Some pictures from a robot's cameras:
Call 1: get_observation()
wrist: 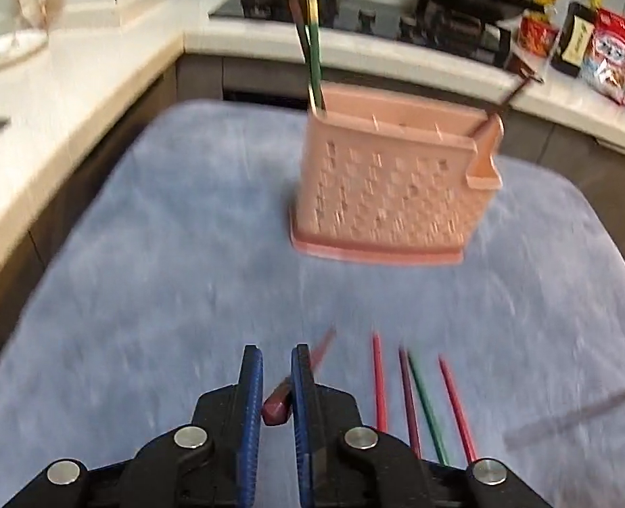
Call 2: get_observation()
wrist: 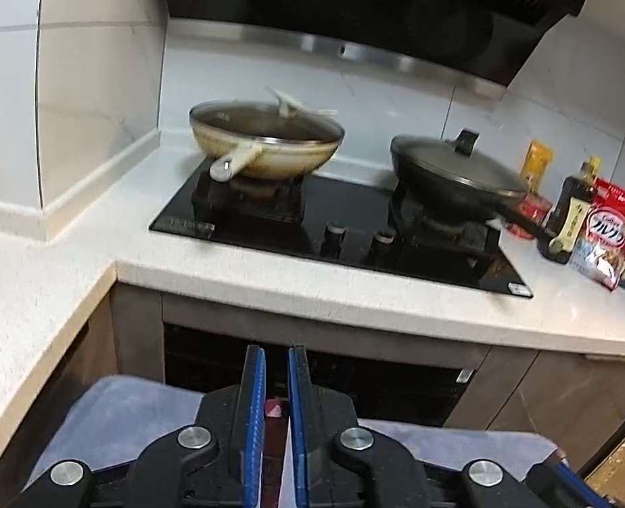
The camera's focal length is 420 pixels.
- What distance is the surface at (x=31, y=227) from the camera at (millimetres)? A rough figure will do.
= 585
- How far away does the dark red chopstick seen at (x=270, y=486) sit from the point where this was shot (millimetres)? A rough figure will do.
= 111
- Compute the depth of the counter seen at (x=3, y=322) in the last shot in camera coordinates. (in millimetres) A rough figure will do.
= 429
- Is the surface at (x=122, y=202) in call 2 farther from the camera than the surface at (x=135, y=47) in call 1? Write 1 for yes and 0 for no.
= 1
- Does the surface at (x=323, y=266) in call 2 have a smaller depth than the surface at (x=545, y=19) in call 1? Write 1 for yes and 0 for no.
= 1
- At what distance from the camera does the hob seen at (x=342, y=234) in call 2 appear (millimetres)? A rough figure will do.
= 758
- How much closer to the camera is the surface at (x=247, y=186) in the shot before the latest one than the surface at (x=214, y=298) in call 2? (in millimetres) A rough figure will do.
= 185
